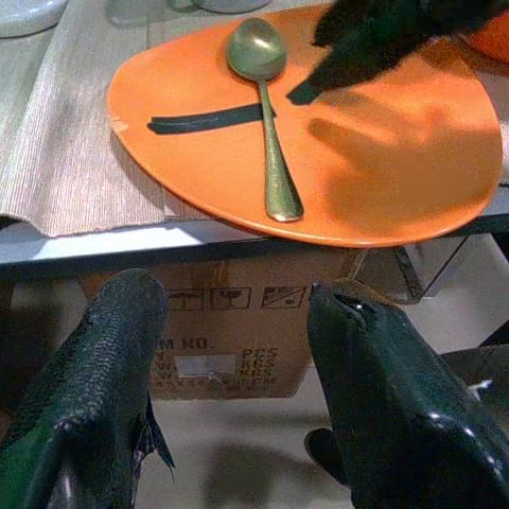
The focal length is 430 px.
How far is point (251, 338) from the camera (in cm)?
63.7
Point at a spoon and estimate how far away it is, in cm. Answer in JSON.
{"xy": [270, 137], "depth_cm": 25.0}
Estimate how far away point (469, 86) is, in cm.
25.9
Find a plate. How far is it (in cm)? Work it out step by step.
Location: (385, 148)
Edge pixels: (122, 63), (496, 184)
Apparent span = sqrt((496 - 122)^2 + (184 - 63)^2) = 393 px
Actual span ≈ 22.9 cm
Depth = focal length * actual span / apparent span = 430 * 22.9 / 393 = 25.1 cm
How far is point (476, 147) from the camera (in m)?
0.236
